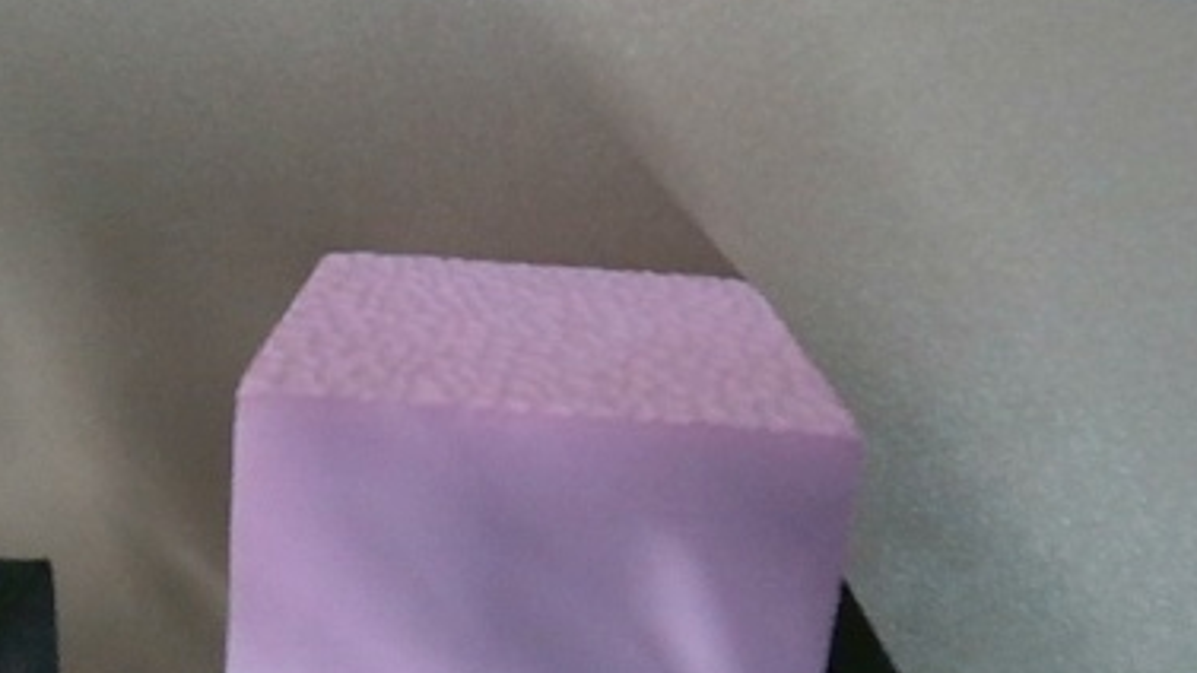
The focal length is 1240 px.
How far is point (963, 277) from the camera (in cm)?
17.4
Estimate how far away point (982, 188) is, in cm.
17.2
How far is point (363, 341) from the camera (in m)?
0.14
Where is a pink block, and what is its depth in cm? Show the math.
Position in the image: (544, 496)
Endpoints: (232, 582), (834, 612)
Apparent span = √((834 - 232)² + (612 - 582)²) = 603 px
Actual span ≈ 5.9 cm
Distance from the camera = focal length × actual span / apparent span = 1240 × 5.9 / 603 = 12.1 cm
